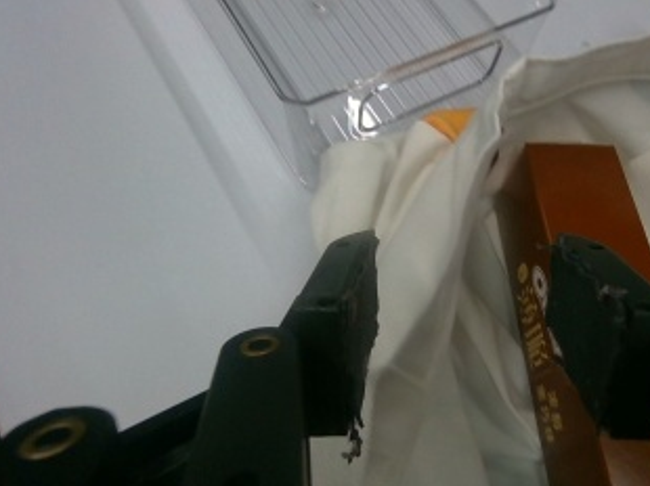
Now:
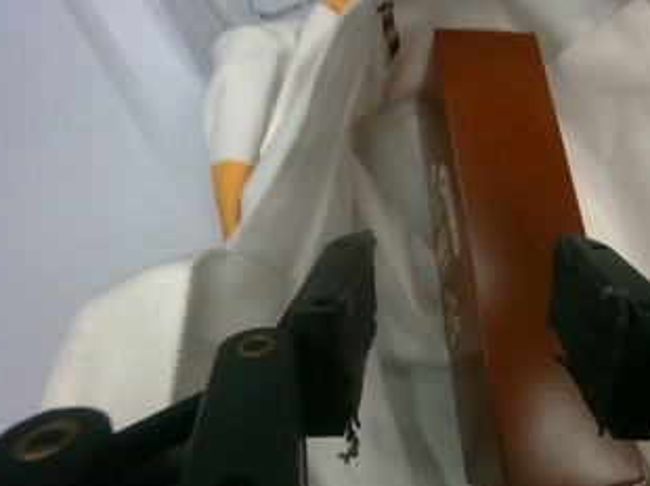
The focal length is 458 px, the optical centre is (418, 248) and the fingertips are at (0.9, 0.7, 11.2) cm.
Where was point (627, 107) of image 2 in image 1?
out of view
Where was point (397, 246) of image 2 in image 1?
[488, 343]
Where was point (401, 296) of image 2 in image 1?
[494, 391]
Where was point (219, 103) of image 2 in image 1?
[330, 208]
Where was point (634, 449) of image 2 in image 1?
out of view
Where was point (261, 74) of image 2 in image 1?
[368, 180]
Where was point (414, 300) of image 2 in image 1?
[507, 395]
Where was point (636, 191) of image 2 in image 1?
out of view
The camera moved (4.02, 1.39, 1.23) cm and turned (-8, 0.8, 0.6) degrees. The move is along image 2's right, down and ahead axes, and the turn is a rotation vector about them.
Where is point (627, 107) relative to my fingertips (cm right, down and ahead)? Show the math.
Same point in image 1: out of view, so can't triangulate
Estimated depth ≈ 21.4 cm
Right of the camera ≈ 9.9 cm
Down from the camera ≈ -6.7 cm
Offset = (right, down, depth) - fingertips = (9.9, -6.7, 21.4) - (0.9, 0.7, 11.2) = (9.0, -7.4, 10.2) cm
Between the fingers? no
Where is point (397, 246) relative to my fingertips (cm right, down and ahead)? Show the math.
Same point in image 1: (488, 343)
Lens distortion: small
With the camera's turn undone = (488, 343) rotated by (8, -0.8, -0.6) degrees = (481, 277)
Parallax in x = 481 - 397 = 84 px
Pixels from centre = 481 - 418 = 63 px
Depth = (focal length * move right - pixels from centre * move ahead) / parallax = (458 * 4.02 - 63 * 1.23) / 84 = (1841.16 - 77.49) / 84 = 1763.67 / 84 = 21.0 cm
Right of the camera = (x - centre x) * depth / focal length = (397 - 418) * 21.0 / 458 = -1.0 cm
Down from the camera = (y - centre y) * depth / focal length = (246 - 248) * 21.0 / 458 = -0.1 cm
Offset = (right, down, depth) - fingertips = (-1.0, -0.1, 21.0) - (0.9, 0.7, 11.2) = (-1.9, -0.8, 9.8) cm
Between the fingers? no
